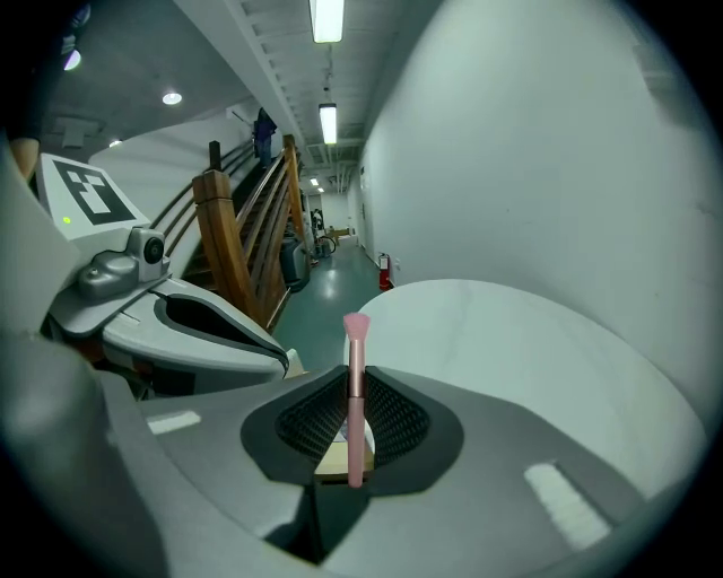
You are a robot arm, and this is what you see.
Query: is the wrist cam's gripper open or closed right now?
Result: Closed on an object
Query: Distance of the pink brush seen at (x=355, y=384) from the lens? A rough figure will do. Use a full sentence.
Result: The pink brush seen at (x=355, y=384) lies at roughly 0.1 meters from the camera.
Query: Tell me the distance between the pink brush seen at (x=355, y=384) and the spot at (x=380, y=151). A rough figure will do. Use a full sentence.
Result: In the real scene, the pink brush seen at (x=355, y=384) and the spot at (x=380, y=151) are separated by 2.4 meters, point to point.
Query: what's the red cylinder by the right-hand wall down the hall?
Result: A fire extinguisher
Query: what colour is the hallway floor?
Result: The hallway floor is a green-teal colour.
